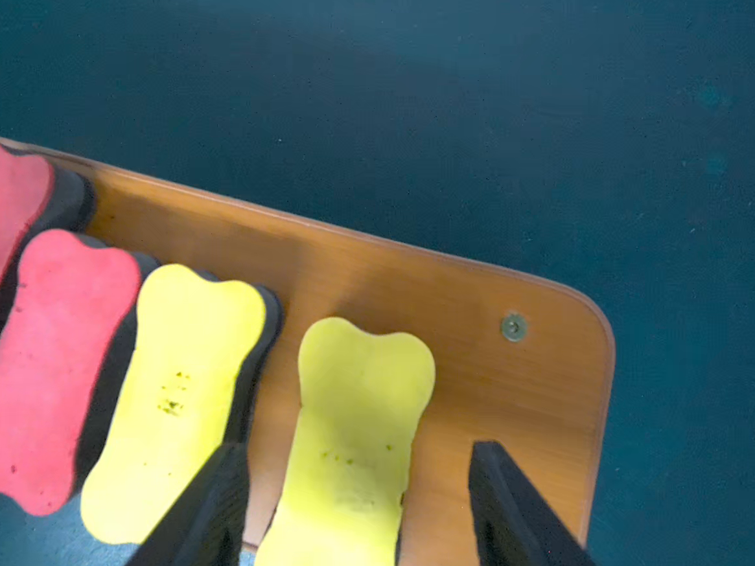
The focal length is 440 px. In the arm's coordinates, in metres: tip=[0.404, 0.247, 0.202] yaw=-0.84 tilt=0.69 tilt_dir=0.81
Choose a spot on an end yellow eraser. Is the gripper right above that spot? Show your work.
End yellow eraser: at (351, 405)
Going straight down, the gripper lands at: (364, 457)
Gap right in the image ≈ -0.004 m
Gap up in the image ≈ 0.012 m
Image right, in the arm's axes = (cos(yaw), sin(yaw)) = (cos(-0.84), sin(-0.84)) = (0.667, -0.745)
Image up, in the arm's axes = (-sin(yaw), cos(yaw)) = (0.745, 0.667)
Move = gap right * image right + gap up * image up = -0.004 * (0.667, -0.745) + 0.012 * (0.745, 0.667) = (0.006, 0.011) m
Target = tip + move = (0.404, 0.247) + (0.006, 0.011) = (0.410, 0.258) m
Distance to move = sqrt(0.006^2 + 0.011^2) = 0.013 m
Lined up (within 0.02 m)? 0.013 < 0.02, so yes
